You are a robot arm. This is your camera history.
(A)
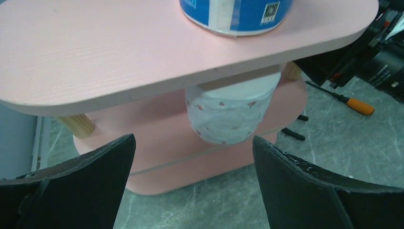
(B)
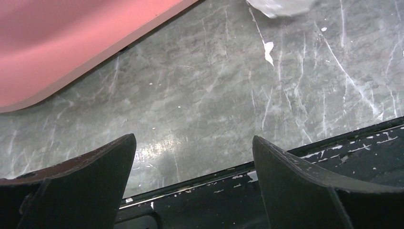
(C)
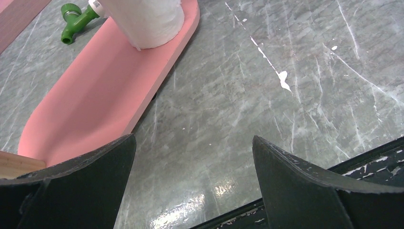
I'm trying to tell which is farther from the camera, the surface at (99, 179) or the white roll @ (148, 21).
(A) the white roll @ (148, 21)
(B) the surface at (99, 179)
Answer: A
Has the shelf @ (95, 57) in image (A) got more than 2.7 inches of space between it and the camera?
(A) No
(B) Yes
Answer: B
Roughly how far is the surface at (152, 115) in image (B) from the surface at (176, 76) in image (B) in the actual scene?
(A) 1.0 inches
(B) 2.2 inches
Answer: B
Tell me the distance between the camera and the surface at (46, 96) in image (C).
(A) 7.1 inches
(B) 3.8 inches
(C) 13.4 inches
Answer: C
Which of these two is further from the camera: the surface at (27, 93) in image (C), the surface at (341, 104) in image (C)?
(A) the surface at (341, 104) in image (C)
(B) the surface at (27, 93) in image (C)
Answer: B
